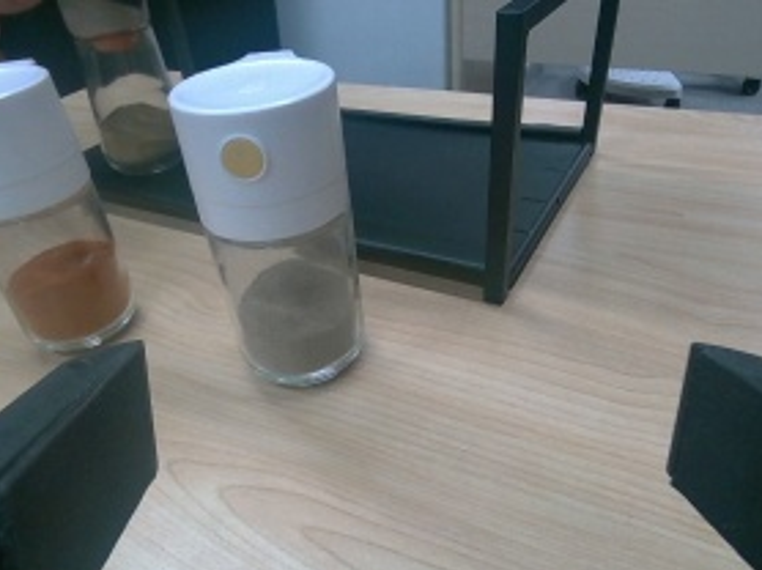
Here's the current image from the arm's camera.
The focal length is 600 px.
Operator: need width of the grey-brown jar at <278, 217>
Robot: About 2 inches, judging by the image.
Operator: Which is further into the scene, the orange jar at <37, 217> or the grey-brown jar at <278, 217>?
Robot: The orange jar, by depth.
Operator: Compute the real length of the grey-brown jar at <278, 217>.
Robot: I'd say 5 inches.
